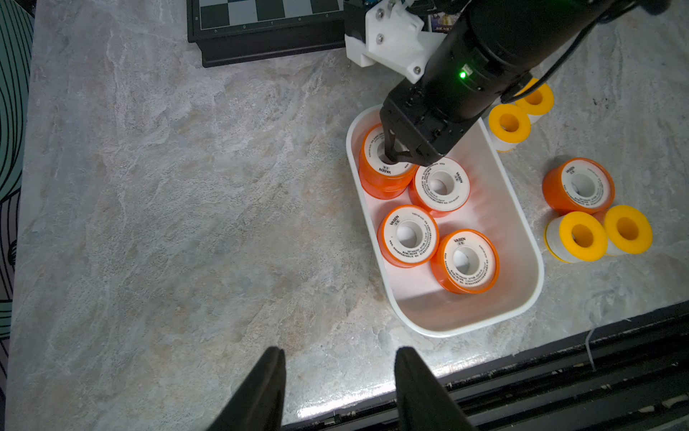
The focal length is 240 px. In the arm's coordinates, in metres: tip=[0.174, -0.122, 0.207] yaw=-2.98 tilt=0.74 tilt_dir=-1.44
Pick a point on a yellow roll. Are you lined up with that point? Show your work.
Yellow roll: pixel (575, 234)
Going straight down, the gripper lands at: (337, 311)
Gap right in the picture ≈ 0.306 m
Gap up in the picture ≈ 0.086 m
Picture right, in the arm's axes = (cos(yaw), sin(yaw)) = (cos(-2.98), sin(-2.98)) = (-0.987, -0.161)
Picture up, in the arm's axes = (-sin(yaw), cos(yaw)) = (0.161, -0.987)
Move = gap right · picture right + gap up · picture up = 0.306 · (-0.987, -0.161) + 0.086 · (0.161, -0.987) = (-0.288, -0.134) m
New position = tip + move = (0.174, -0.122) + (-0.288, -0.134) = (-0.114, -0.256) m
Length of the move = √((-0.288)² + (-0.134)²) = 0.318 m
Lined up (within 0.02 m)? 0.318 ≥ 0.02, so no
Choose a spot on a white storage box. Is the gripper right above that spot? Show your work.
White storage box: pixel (439, 313)
Going straight down, the gripper lands at: (337, 311)
Gap right in the picture ≈ 0.118 m
Gap up in the picture ≈ -0.002 m
Picture right, in the arm's axes = (cos(yaw), sin(yaw)) = (cos(-2.98), sin(-2.98)) = (-0.987, -0.161)
Picture up, in the arm's axes = (-sin(yaw), cos(yaw)) = (0.161, -0.987)
Move = gap right · picture right + gap up · picture up = 0.118 · (-0.987, -0.161) + (-0.002) · (0.161, -0.987) = (-0.117, -0.017) m
New position = tip + move = (0.174, -0.122) + (-0.117, -0.017) = (0.057, -0.139) m
Length of the move = √((-0.117)² + (-0.017)²) = 0.118 m
Lined up (within 0.02 m)? 0.118 ≥ 0.02, so no
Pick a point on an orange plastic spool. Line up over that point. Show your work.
Orange plastic spool: pixel (577, 184)
Going straight down, the gripper lands at: (337, 311)
Gap right in the picture ≈ 0.326 m
Gap up in the picture ≈ 0.150 m
Picture right, in the arm's axes = (cos(yaw), sin(yaw)) = (cos(-2.98), sin(-2.98)) = (-0.987, -0.161)
Picture up, in the arm's axes = (-sin(yaw), cos(yaw)) = (0.161, -0.987)
Move = gap right · picture right + gap up · picture up = 0.326 · (-0.987, -0.161) + 0.150 · (0.161, -0.987) = (-0.298, -0.201) m
New position = tip + move = (0.174, -0.122) + (-0.298, -0.201) = (-0.124, -0.323) m
Length of the move = √((-0.298)² + (-0.201)²) = 0.359 m
Lined up to begin with (within 0.02 m)? 0.359 ≥ 0.02, so no
